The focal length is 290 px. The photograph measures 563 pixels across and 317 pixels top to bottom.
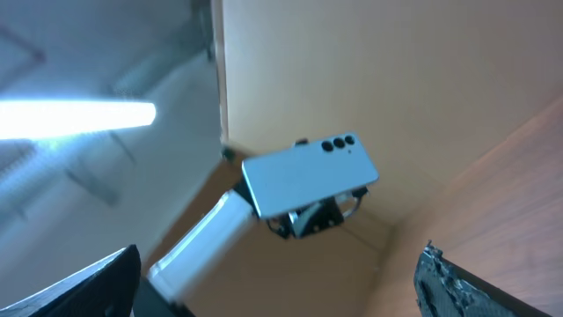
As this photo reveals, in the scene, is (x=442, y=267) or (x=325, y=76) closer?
(x=442, y=267)

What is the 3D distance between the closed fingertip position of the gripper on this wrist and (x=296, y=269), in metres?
0.97

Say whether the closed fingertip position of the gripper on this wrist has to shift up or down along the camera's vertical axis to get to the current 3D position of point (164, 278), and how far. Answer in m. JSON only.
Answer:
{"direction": "down", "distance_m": 0.136}

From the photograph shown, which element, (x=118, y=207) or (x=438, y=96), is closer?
(x=438, y=96)

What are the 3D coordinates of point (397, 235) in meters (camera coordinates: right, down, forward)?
(0.419, 0.275, 1.005)

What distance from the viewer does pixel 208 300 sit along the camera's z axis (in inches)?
35.33

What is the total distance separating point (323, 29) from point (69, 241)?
2823 millimetres

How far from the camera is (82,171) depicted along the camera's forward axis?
2.77 m

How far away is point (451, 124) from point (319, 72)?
0.34m

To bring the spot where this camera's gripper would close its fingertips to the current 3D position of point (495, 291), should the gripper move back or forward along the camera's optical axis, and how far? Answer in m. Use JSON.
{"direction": "back", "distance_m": 0.029}

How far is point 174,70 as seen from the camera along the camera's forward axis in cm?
287.5

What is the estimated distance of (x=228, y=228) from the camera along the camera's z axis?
441 mm

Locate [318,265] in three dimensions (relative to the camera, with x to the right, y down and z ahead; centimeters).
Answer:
(14.3, 38.3, 101.4)

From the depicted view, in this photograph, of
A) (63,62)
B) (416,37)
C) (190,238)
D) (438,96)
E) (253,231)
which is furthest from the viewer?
(63,62)

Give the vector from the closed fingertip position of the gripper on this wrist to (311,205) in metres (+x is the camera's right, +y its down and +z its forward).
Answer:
(0.035, 0.016, 0.208)

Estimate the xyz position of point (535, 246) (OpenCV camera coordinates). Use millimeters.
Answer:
(355, 123, 391)

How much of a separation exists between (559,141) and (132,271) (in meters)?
0.61

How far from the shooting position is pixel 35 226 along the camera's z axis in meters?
2.45

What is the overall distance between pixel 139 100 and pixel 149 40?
1.791 ft

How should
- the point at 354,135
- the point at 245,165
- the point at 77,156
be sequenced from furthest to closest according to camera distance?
the point at 77,156, the point at 354,135, the point at 245,165

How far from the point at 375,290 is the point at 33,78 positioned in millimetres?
2319

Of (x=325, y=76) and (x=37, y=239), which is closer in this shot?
(x=325, y=76)

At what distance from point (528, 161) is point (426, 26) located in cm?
30.4

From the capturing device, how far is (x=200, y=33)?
9.810ft

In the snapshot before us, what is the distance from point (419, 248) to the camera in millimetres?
764

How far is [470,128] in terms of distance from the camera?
2.126ft

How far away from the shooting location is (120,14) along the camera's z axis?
2.18m
